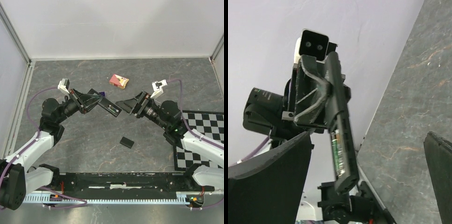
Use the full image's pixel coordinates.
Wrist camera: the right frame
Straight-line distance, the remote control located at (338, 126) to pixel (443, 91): 13.9 in.
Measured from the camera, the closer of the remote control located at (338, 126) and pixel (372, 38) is the remote control located at (338, 126).
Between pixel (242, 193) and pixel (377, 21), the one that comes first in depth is pixel (242, 193).
